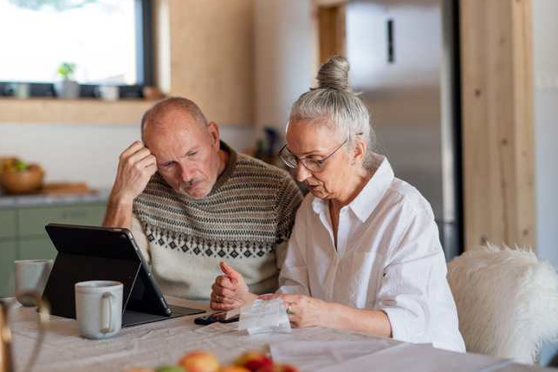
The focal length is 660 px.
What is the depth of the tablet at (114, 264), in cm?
152.2
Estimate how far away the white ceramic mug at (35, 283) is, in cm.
164.7
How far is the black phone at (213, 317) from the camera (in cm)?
143.1
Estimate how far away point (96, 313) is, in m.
1.285
